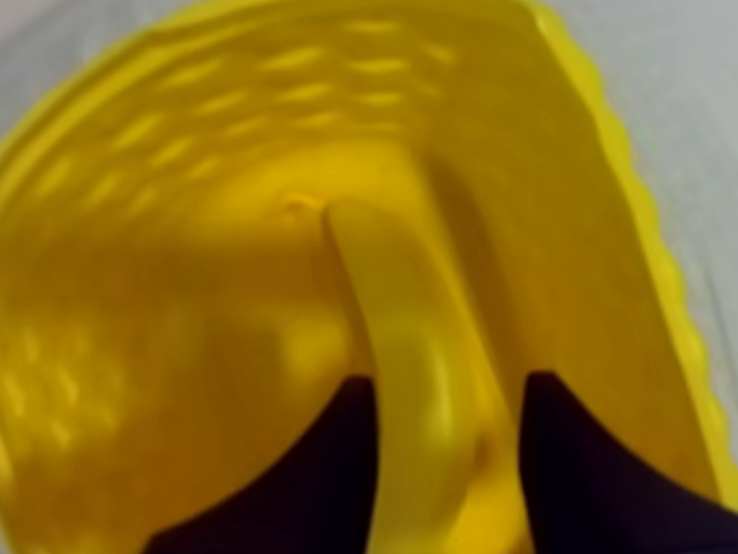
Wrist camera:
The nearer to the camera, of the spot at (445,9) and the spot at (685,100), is the spot at (445,9).
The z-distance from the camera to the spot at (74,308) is 0.207 meters.
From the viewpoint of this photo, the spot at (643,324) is 0.150 meters away.
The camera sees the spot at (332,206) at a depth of 0.253 meters.
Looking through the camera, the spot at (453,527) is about 0.250 meters away.
